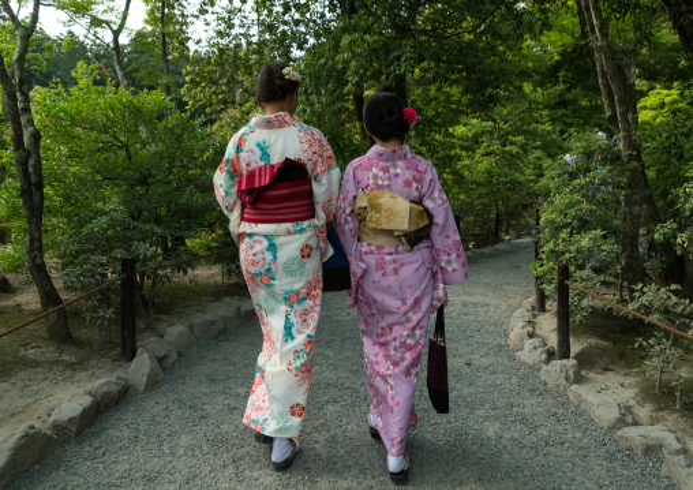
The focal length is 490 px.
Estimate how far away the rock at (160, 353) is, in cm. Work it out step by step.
Endpoints: (145, 339), (175, 364)
True size ≈ 30.9 cm
Apparent size = √((175 − 145)² + (364 − 339)²) = 39 px
Distance = focal length × true size ÷ apparent size = 490 × 30.9 ÷ 39 = 388.2 cm
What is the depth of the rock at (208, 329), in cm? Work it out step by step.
Endpoints: (192, 332), (224, 325)
True size ≈ 30.9 cm
Apparent size = √((224 − 192)² + (332 − 325)²) = 33 px
Distance = focal length × true size ÷ apparent size = 490 × 30.9 ÷ 33 = 458.8 cm
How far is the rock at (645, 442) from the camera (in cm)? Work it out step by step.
Endpoints: (615, 433), (684, 452)
True size ≈ 38.1 cm
Apparent size = √((684 − 615)² + (452 − 433)²) = 72 px
Distance = focal length × true size ÷ apparent size = 490 × 38.1 ÷ 72 = 259.3 cm
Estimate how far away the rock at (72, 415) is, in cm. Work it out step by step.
Endpoints: (53, 433), (93, 398)
True size ≈ 31.2 cm
Apparent size = √((93 − 53)² + (433 − 398)²) = 53 px
Distance = focal length × true size ÷ apparent size = 490 × 31.2 ÷ 53 = 288.5 cm
